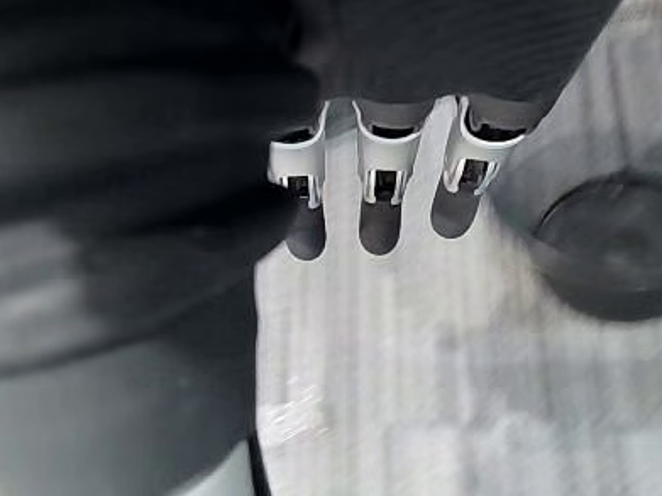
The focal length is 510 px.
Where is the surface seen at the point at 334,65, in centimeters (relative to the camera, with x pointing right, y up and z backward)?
(0.0, 2.7, -7.6)

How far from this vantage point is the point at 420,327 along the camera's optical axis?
0.607 metres

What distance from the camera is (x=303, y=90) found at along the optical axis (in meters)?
0.062

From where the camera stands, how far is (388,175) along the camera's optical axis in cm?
15.5

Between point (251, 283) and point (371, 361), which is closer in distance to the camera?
point (251, 283)

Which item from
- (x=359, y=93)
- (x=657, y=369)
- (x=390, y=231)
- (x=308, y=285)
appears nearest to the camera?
(x=359, y=93)

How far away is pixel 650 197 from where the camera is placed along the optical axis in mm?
524

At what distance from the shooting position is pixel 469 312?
1.918 feet

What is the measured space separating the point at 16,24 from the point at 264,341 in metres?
0.692

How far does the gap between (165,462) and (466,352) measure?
0.556m

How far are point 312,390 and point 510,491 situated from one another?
0.863ft

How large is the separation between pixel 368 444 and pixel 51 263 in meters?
0.604

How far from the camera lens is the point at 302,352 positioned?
67.7cm

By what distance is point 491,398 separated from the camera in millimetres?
547

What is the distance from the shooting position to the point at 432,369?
0.586m

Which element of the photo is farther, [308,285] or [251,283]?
[308,285]

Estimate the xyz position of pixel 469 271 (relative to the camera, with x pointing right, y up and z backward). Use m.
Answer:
(0.164, -0.029, -0.598)

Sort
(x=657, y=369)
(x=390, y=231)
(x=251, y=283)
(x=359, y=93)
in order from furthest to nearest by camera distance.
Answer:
(x=657, y=369) → (x=390, y=231) → (x=359, y=93) → (x=251, y=283)

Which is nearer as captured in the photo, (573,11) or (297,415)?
(573,11)

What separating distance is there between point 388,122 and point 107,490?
3.92 inches

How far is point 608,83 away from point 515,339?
0.996 ft

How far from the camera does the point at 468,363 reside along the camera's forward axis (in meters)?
0.570

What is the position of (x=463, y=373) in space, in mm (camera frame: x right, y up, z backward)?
(150, -143, -570)
